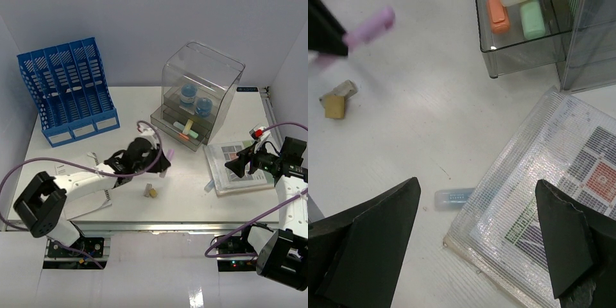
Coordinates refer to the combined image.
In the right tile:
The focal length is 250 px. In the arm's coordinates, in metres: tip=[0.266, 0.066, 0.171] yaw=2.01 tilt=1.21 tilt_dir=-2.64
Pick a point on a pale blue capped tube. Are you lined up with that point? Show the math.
Pale blue capped tube: at (454, 197)
Going straight down, the gripper lands at: (500, 211)
Error right in the image: about -0.057 m
Error up in the image: about 0.019 m
Image right, in the arm's axes = (cos(yaw), sin(yaw)) = (cos(2.01), sin(2.01)) = (-0.425, 0.905)
Image up, in the arm's axes = (-sin(yaw), cos(yaw)) = (-0.905, -0.425)
Move = error right * image right + error up * image up = -0.057 * (-0.425, 0.905) + 0.019 * (-0.905, -0.425) = (0.007, -0.060) m
Target = tip + move = (0.266, 0.066) + (0.007, -0.060) = (0.273, 0.006) m
Distance to move = sqrt(0.007^2 + (-0.060)^2) = 0.060 m
Lined up (within 0.02 m)? 0.060 >= 0.02, so no
